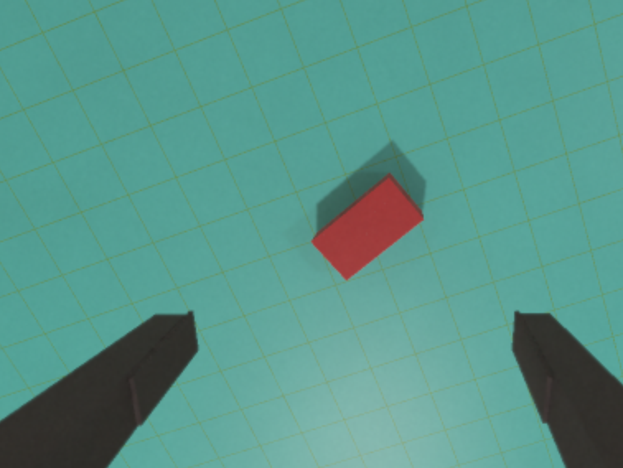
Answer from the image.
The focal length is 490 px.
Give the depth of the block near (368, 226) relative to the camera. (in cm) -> 23.5cm
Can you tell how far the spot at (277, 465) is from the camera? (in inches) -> 11.9in
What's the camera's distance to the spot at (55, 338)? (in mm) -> 302mm
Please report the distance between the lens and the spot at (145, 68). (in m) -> 0.251m
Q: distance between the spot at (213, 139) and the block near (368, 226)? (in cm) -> 8.7cm
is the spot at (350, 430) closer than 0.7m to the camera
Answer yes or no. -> yes
